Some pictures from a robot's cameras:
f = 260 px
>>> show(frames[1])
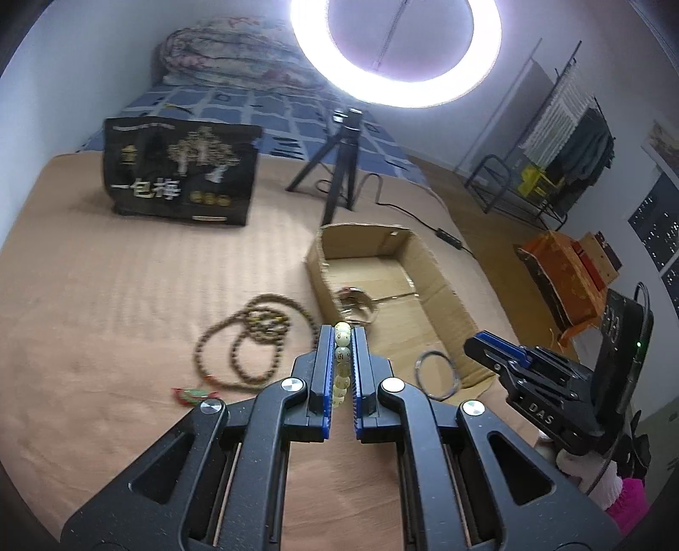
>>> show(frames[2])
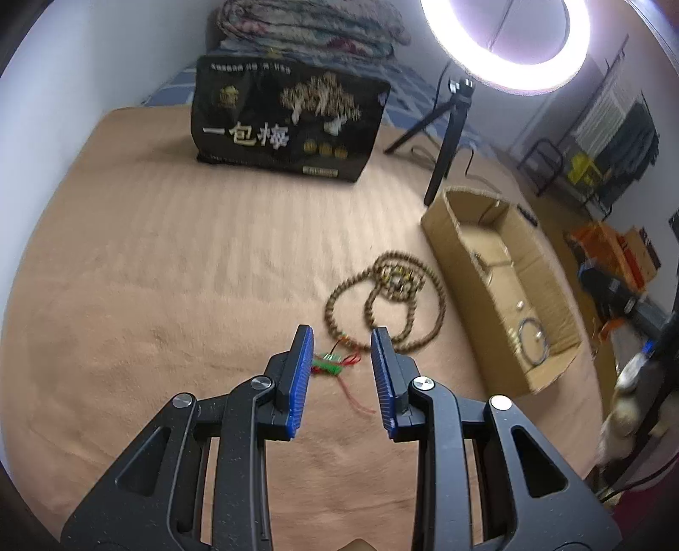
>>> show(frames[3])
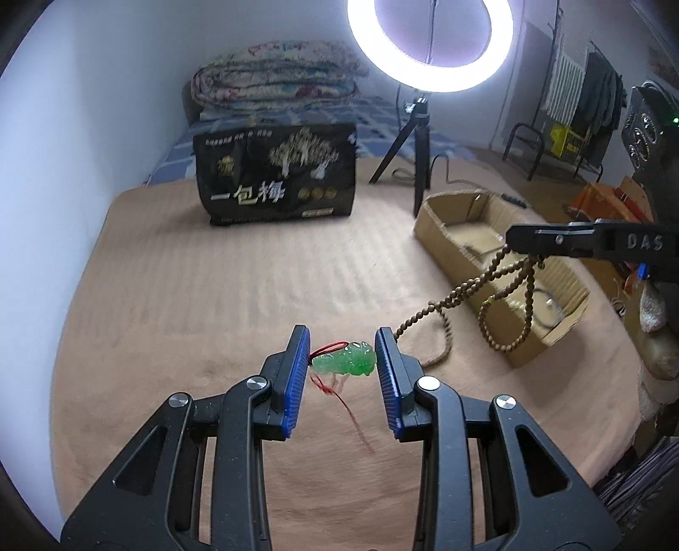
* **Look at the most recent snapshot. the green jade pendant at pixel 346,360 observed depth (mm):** 117
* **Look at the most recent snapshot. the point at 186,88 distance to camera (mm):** 750
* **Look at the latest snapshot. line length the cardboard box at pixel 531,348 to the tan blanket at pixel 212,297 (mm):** 368
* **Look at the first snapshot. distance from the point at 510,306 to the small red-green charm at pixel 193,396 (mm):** 1330
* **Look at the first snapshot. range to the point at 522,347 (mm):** 187
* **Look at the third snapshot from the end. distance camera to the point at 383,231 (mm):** 377
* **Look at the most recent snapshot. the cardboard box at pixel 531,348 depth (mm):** 215
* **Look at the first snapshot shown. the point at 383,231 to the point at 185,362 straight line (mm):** 310
